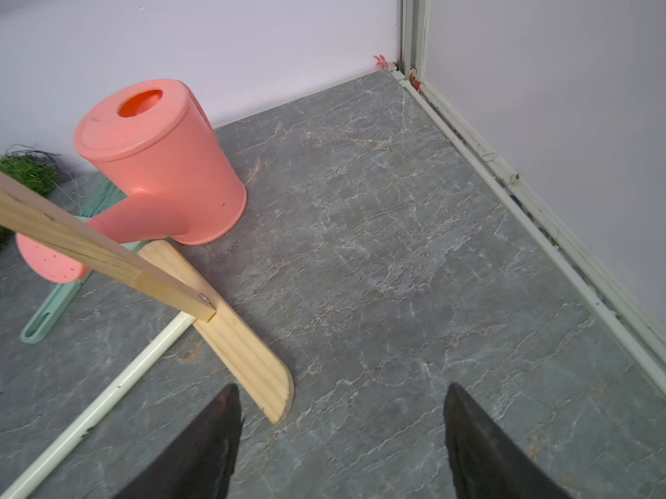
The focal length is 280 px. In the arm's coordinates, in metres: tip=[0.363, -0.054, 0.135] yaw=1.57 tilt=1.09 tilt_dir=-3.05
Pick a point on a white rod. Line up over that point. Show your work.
White rod: at (52, 456)
Spot straight below the gripper: (370, 429)
Offset right in the image ≈ -0.240 m
Offset up in the image ≈ -0.016 m
Image right, in the arm's axes = (cos(yaw), sin(yaw)) = (cos(1.57), sin(1.57)) = (0.001, 1.000)
Image up, in the arm's axes = (-sin(yaw), cos(yaw)) = (-1.000, 0.001)
Move = offset right · image right + offset up · image up = -0.240 · (0.001, 1.000) + (-0.016) · (-1.000, 0.001) = (0.016, -0.240) m
Goal = tip + move = (0.363, -0.054) + (0.016, -0.240) = (0.379, -0.294) m
Length of the move = √(0.016² + (-0.240)²) = 0.241 m
Lined up to begin with (within 0.02 m)? 0.241 ≥ 0.02, so no
